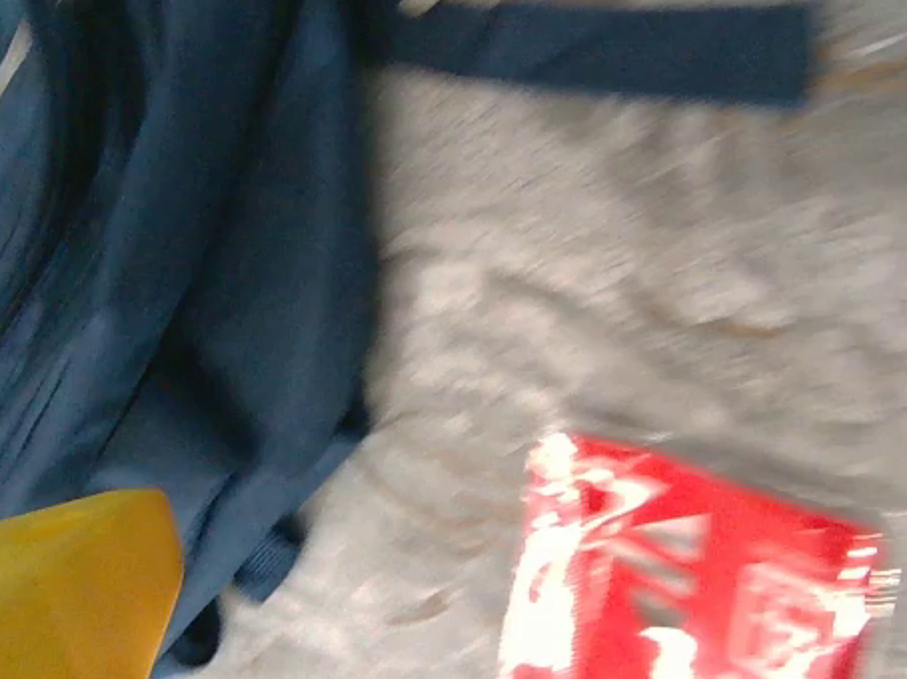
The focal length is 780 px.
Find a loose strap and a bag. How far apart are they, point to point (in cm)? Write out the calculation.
Loose strap: at (596, 48), depth ≈ 19.6 cm
Bag: at (134, 188), depth ≈ 19.0 cm
Gap in the image plane ≈ 11.9 cm
Depth gap = 19.6 - 19.0 = 0.6 cm
Straight-line distance = √(gap in the image plane² + depth gap²) = √(11.9² + 0.6²) = 11.9 cm
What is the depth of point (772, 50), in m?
0.174
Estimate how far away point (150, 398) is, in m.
0.207
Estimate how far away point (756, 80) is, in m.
0.175
